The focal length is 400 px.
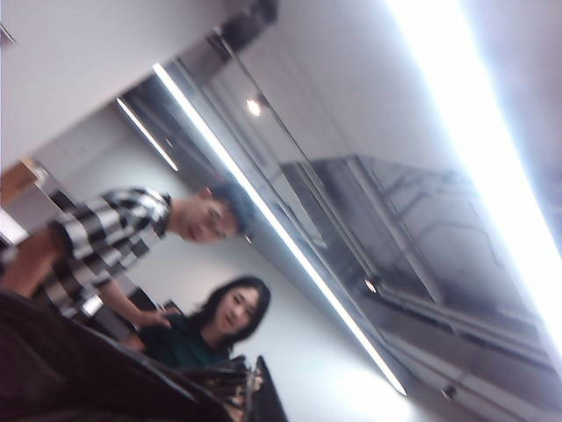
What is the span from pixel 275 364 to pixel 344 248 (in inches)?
66.23

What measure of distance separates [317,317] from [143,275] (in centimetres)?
235.0

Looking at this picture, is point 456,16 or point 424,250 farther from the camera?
point 424,250

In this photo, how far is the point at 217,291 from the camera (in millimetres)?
1591

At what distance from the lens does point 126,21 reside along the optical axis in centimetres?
195.4

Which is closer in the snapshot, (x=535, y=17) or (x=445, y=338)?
(x=535, y=17)

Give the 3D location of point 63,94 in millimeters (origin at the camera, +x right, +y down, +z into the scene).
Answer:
(-1064, -550, 1919)

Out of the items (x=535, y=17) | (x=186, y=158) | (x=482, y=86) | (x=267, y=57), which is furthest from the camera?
(x=186, y=158)

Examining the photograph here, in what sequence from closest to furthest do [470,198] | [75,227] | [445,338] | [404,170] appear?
[75,227] → [470,198] → [404,170] → [445,338]

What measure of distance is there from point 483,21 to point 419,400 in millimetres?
4648

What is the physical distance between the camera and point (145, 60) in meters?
2.132

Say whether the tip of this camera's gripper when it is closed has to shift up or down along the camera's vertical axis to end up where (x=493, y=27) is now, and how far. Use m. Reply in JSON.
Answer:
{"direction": "up", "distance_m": 0.702}

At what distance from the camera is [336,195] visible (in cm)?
475.5

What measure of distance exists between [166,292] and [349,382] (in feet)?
8.431

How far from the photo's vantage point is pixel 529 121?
63.30 inches

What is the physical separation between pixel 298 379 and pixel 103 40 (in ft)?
13.992

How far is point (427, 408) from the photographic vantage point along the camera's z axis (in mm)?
4741

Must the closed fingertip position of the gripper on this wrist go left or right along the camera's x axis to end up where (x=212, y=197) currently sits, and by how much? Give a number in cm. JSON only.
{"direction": "left", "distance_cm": 23.7}

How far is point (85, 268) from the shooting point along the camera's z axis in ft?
3.734

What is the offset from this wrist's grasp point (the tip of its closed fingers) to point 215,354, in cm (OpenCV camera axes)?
(-25.8, 51.1, 141.9)

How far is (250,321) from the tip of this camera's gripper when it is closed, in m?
1.490

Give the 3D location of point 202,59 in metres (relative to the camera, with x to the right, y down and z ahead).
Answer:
(-0.831, -1.491, 3.977)

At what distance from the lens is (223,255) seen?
5560mm

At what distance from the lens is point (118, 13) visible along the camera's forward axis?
1.909 meters

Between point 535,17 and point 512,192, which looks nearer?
point 535,17

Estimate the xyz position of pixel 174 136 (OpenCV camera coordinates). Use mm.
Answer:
(-1611, -1051, 5762)

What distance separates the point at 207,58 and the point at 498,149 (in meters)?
3.153
